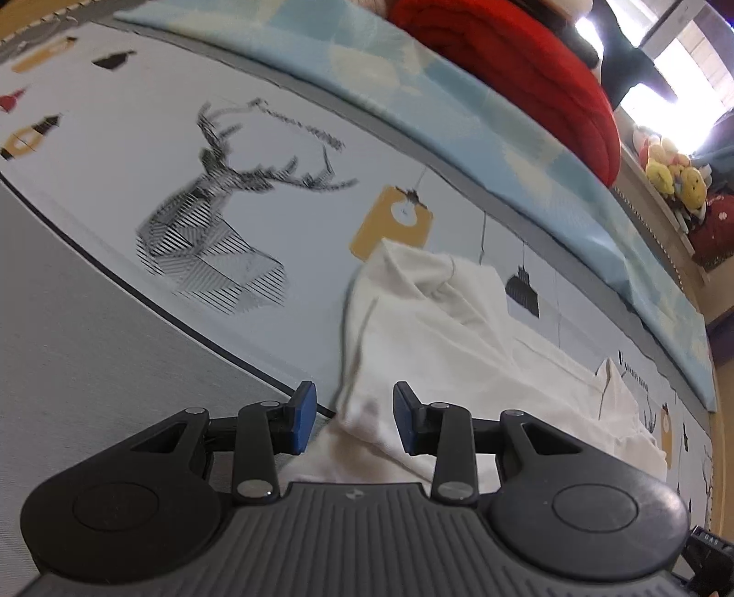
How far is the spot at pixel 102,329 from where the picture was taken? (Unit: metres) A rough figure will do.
Close to 0.17 m.

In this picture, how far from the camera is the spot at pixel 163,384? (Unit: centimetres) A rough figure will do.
Estimated at 18 cm.

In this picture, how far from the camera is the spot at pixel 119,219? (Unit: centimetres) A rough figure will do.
Estimated at 21 cm.

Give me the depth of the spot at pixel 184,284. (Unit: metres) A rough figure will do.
That's 0.21 m.

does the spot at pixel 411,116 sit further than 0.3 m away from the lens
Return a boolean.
True

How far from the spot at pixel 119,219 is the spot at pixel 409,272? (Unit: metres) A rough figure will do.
Just about 0.23 m.

